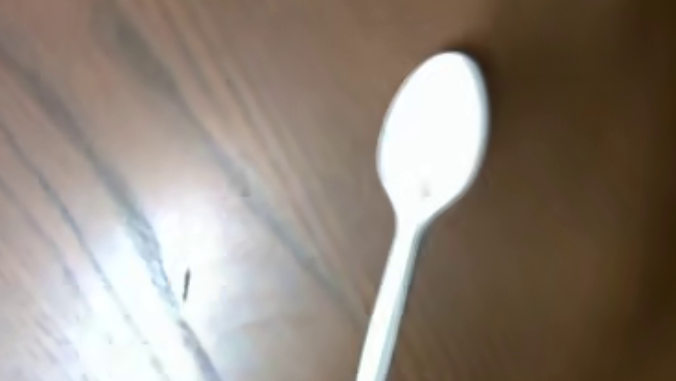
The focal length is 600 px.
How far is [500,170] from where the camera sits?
0.782 feet

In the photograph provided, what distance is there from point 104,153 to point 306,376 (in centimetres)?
12.4

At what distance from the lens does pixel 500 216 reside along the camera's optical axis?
0.793 feet

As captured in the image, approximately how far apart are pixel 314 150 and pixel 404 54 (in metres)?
0.051

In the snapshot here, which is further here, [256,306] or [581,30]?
[256,306]

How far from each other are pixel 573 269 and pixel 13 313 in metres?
0.237

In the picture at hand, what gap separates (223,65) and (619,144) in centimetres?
16.0

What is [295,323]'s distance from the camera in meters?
0.256

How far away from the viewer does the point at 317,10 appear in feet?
0.768

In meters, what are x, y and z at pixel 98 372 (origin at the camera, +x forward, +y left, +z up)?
(0.266, 0.103, -0.079)

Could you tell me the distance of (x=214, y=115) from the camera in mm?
244

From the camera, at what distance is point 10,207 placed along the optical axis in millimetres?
256

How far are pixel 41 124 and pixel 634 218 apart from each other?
0.792ft

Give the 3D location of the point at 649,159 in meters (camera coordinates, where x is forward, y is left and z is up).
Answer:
(0.233, -0.127, 0.013)

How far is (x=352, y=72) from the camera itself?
0.777ft

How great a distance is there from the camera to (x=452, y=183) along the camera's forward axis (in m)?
0.234

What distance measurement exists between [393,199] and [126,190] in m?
0.107

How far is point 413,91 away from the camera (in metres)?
0.225

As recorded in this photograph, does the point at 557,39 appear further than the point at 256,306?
No

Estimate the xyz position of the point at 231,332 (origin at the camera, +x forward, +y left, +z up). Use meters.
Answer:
(0.259, 0.045, -0.061)
